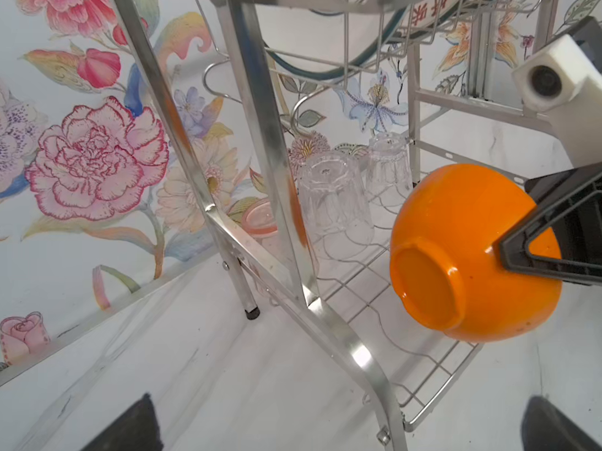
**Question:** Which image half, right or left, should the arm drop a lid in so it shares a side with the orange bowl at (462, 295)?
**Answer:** right

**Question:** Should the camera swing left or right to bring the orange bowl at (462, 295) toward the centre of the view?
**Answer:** right

